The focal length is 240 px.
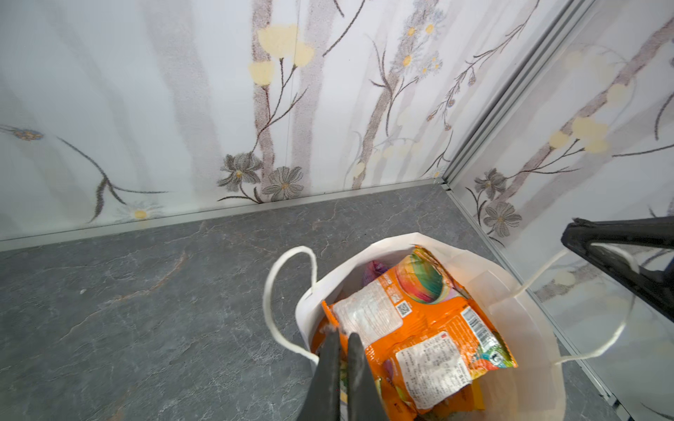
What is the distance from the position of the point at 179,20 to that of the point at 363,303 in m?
0.379

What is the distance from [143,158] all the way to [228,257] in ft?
0.679

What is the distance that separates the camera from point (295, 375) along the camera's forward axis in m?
0.377

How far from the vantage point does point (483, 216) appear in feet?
2.536

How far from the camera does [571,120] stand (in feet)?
1.835

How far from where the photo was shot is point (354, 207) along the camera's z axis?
0.626 m

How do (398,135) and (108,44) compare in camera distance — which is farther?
(398,135)

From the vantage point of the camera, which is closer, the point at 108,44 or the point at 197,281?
the point at 108,44

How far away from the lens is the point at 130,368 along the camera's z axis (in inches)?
12.72

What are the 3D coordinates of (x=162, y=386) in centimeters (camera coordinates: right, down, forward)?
(-24.8, 23.0, 32.3)

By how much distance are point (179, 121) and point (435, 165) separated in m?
0.687

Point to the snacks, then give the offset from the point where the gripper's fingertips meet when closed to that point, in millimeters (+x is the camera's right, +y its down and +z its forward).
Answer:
[423,328], offset (77, 56, 128)

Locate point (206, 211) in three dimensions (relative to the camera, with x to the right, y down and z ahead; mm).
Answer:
(-285, 7, 492)

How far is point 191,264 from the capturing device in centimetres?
42.5

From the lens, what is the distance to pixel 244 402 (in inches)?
13.35

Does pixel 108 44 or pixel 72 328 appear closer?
pixel 108 44

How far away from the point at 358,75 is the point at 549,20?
1.567 feet

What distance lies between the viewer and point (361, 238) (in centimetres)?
57.7
